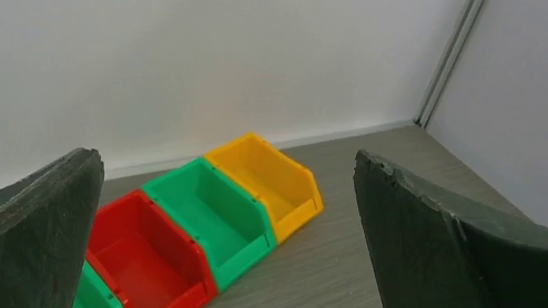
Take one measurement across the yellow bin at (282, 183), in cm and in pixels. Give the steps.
True span: about 18.2 cm
Opposite edges: (237, 140), (307, 221)
Apparent span = sqrt((307 - 237)^2 + (221 - 140)^2) = 107 px
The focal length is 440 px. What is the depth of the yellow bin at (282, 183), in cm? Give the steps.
Distance = focal length * true span / apparent span = 440 * 18.2 / 107 = 74.8 cm
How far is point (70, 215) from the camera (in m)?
0.120
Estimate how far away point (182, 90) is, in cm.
75.4
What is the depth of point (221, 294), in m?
0.594
